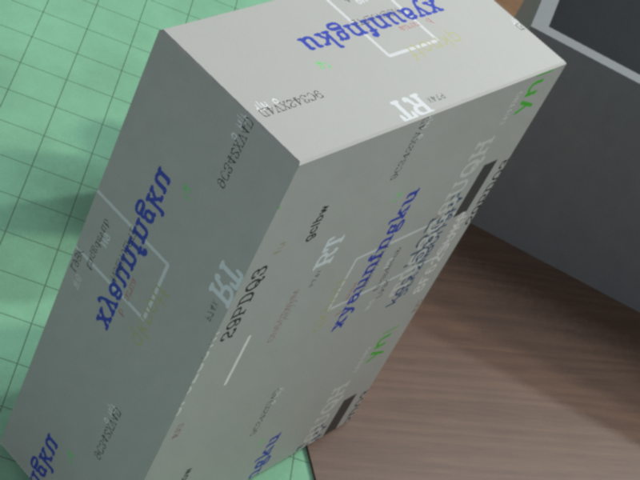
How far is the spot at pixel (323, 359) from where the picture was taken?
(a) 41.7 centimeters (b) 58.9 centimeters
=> (b)
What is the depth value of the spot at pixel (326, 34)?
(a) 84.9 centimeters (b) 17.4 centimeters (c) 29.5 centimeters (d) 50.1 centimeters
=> (d)
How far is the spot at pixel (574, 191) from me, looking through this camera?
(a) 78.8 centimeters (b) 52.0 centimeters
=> (a)
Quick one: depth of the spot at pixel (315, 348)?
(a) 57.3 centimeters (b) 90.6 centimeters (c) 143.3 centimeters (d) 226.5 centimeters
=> (a)
